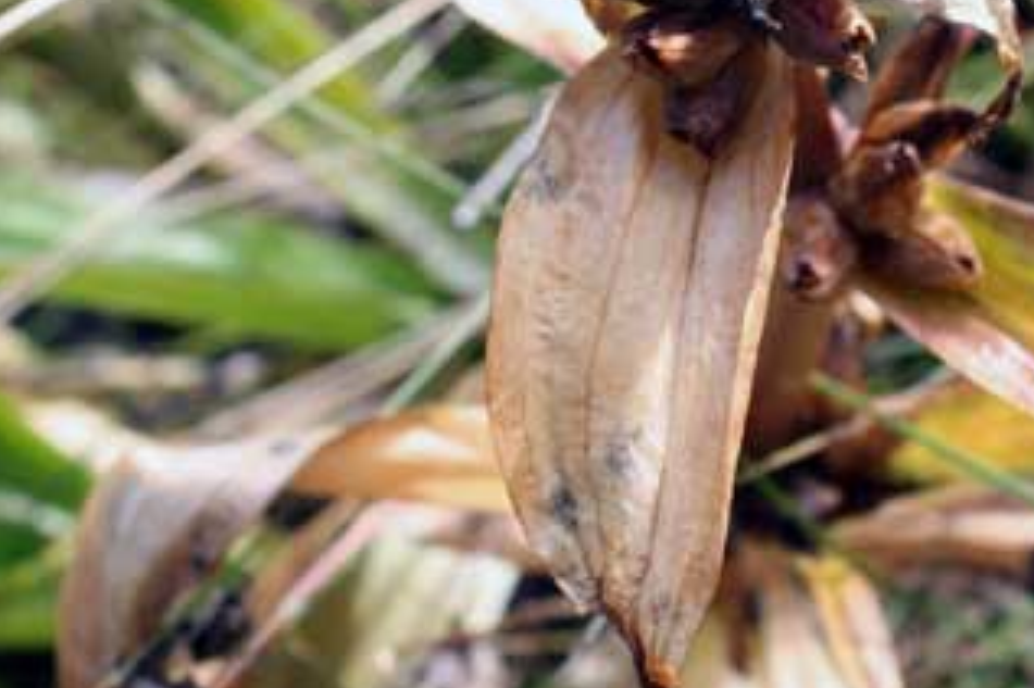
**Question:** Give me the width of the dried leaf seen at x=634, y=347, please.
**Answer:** 2.5 centimetres

